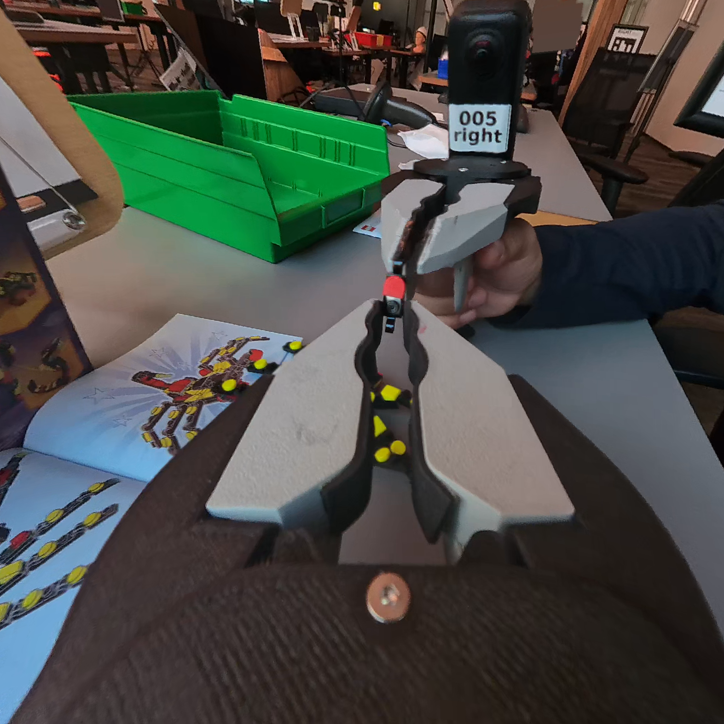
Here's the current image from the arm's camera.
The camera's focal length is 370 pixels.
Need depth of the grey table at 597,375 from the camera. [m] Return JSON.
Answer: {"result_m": 0.273}
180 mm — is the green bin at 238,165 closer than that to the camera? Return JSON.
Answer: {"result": false}
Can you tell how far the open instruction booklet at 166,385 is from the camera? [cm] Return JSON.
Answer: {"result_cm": 24.3}
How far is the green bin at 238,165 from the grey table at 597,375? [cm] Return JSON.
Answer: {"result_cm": 33.5}
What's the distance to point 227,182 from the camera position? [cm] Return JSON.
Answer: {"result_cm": 32.8}
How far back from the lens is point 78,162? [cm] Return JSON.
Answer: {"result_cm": 28.0}
